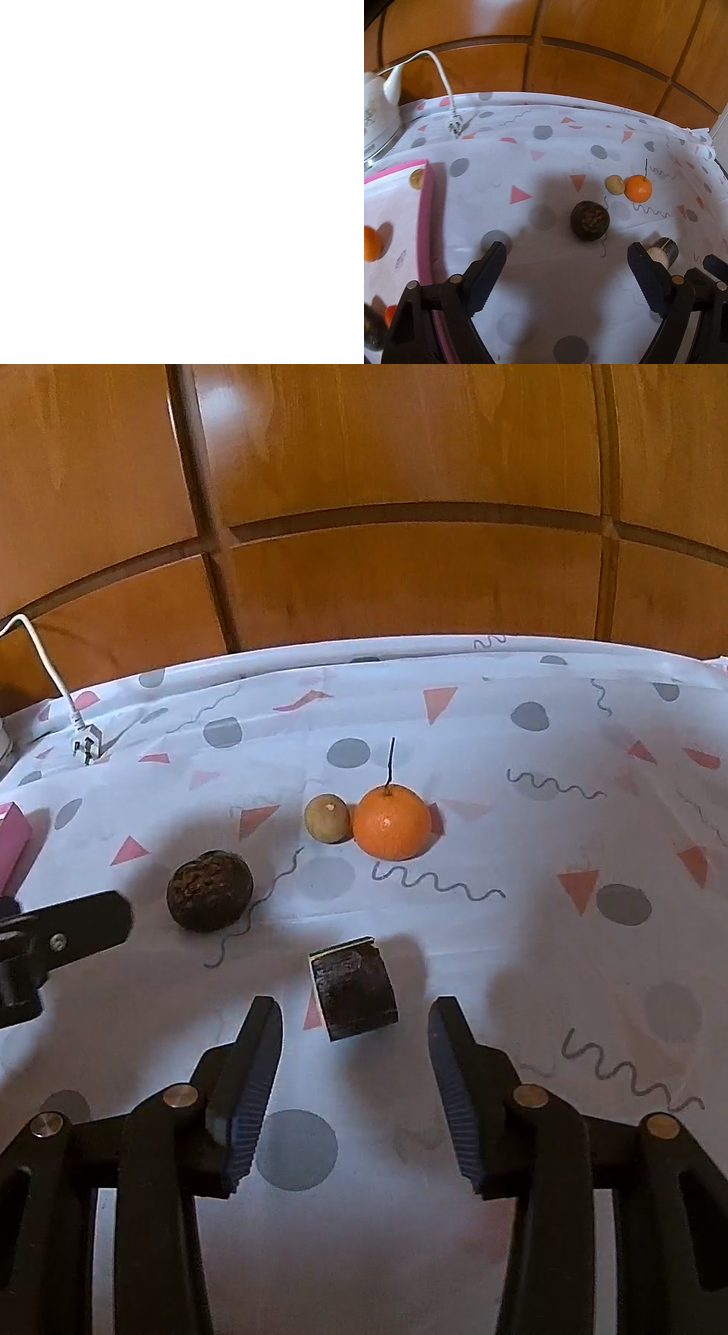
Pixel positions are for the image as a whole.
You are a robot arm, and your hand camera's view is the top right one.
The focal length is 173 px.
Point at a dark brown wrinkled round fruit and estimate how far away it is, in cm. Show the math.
Pixel: (589, 220)
Edge pixels: (589, 201), (589, 241)
Span in the image = 241 - 201 = 40 px
True span: about 4.3 cm
Depth = focal length * true span / span in the image = 173 * 4.3 / 40 = 18.6 cm
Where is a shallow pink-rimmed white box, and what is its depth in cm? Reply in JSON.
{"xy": [425, 213], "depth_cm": 13.0}
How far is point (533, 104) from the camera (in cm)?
33.7
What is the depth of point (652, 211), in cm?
23.2
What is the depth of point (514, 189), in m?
0.197
